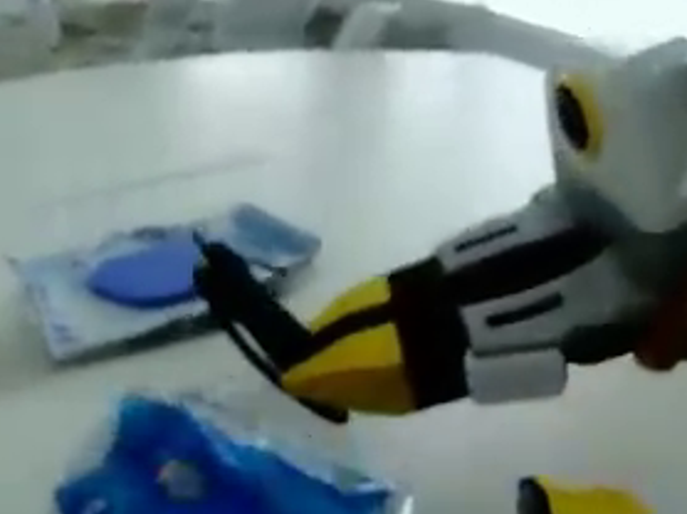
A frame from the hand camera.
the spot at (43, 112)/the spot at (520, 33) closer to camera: spot at (43, 112)
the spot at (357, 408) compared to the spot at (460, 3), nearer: spot at (357, 408)
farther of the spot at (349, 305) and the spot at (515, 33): spot at (515, 33)
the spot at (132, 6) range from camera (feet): 9.0
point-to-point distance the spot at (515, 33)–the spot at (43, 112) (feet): 7.6
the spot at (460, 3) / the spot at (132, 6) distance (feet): 6.3
